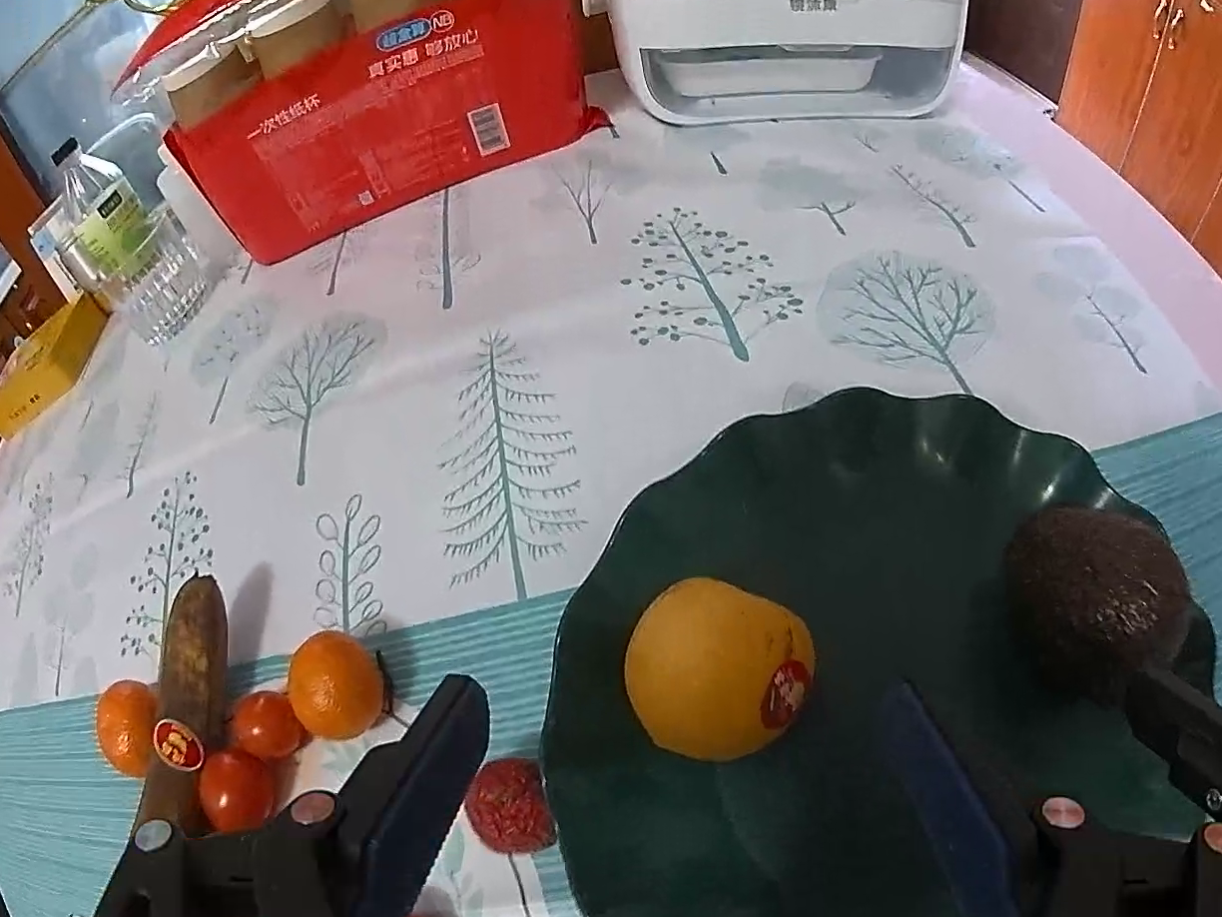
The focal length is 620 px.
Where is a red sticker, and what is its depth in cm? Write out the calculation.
Position in the image: (787, 693)
Opposite edges: (768, 727), (801, 663)
Size in the image = √((801 - 768)² + (727 - 663)²) = 72 px
Actual size ≈ 2.0 cm
Depth = focal length × actual size / size in the image = 620 × 2.0 / 72 = 17.2 cm
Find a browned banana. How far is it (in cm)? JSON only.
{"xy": [187, 695], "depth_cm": 18.6}
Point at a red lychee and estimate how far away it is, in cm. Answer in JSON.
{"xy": [510, 802], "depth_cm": 17.0}
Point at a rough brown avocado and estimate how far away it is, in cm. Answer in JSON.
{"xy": [1096, 606], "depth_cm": 15.7}
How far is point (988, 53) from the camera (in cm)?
204.0
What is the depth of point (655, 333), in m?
0.29
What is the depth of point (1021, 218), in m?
0.32
